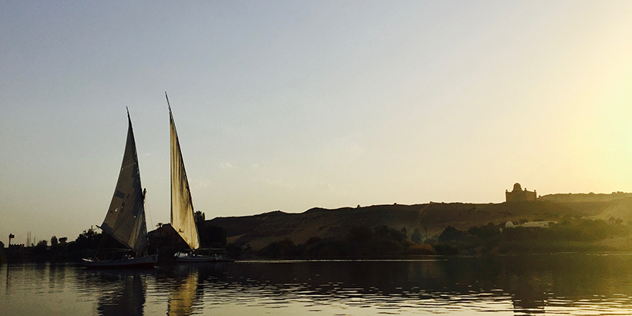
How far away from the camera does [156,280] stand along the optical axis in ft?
172

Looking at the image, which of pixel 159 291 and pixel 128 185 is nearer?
pixel 159 291

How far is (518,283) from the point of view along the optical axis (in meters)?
41.3

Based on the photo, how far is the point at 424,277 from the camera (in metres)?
50.3

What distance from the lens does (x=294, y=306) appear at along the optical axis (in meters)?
28.0

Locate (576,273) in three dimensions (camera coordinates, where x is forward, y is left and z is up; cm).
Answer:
(5122, -2300, -1026)

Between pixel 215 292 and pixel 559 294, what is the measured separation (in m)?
20.5

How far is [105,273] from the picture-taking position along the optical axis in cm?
6625

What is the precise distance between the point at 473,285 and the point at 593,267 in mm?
29575

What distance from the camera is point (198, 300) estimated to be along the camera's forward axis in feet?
103

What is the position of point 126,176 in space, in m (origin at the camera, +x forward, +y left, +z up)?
(74.94, 24.58, -2.34)

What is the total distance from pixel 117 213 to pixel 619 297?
196ft

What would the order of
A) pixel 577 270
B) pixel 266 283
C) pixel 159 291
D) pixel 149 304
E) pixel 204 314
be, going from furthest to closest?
pixel 577 270, pixel 266 283, pixel 159 291, pixel 149 304, pixel 204 314

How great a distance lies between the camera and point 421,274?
53812 millimetres

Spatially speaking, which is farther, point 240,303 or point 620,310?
point 240,303

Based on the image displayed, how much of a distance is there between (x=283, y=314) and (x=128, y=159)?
2220 inches

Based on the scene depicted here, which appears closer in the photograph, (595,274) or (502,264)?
(595,274)

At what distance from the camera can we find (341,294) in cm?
3394

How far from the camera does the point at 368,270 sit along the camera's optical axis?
65562mm

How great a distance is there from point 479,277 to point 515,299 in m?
20.2

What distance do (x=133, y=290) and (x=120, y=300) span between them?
25.6 feet

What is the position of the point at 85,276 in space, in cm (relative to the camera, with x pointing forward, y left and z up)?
(6141, 2447, -1254)

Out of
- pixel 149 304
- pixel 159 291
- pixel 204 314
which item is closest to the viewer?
pixel 204 314
